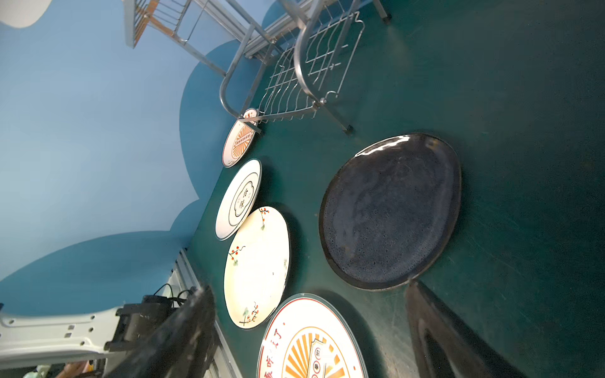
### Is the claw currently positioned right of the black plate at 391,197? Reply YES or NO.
NO

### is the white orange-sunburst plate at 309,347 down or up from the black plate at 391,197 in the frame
down

